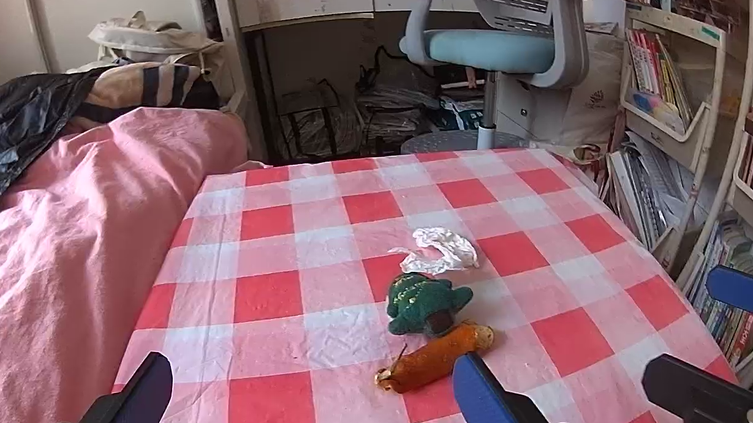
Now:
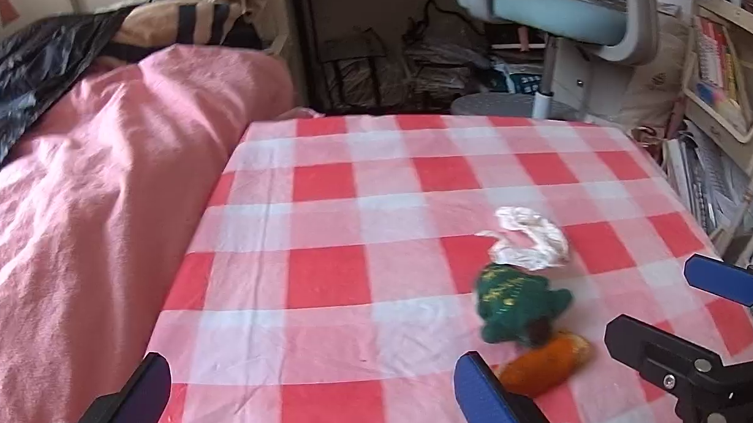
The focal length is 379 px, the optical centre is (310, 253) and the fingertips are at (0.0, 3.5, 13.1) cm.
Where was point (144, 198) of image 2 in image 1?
[118, 241]
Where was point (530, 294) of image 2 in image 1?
[430, 293]
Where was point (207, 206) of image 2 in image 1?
[170, 248]
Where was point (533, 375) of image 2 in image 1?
[437, 358]
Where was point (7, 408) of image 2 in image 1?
[6, 405]
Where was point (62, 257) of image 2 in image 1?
[51, 288]
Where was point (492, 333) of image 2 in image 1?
[398, 326]
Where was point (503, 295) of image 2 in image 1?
[408, 296]
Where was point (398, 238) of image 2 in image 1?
[327, 262]
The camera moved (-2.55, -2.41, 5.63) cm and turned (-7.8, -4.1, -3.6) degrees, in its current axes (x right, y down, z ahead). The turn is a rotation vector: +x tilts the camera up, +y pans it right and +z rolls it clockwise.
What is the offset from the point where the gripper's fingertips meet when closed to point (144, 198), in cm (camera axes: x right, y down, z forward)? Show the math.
Match in image 1: (118, 241)
Lens distortion: too large to triangulate
Depth by eye ≈ 29.4 cm
Right of the camera ≈ -13.9 cm
Down from the camera ≈ -4.7 cm
From the fingertips = (right, down, depth) - fingertips = (-13.9, -4.7, 29.4) - (0.0, 3.5, 13.1) = (-13.9, -8.2, 16.3) cm
Between the fingers? no
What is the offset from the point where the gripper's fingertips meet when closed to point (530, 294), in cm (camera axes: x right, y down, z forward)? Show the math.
Match in image 1: (430, 293)
Lens distortion: too large to triangulate
Depth by eye ≈ 18.8 cm
Right of the camera ≈ 12.5 cm
Down from the camera ≈ 2.3 cm
From the fingertips = (right, down, depth) - fingertips = (12.5, 2.3, 18.8) - (0.0, 3.5, 13.1) = (12.5, -1.2, 5.7) cm
Between the fingers? no
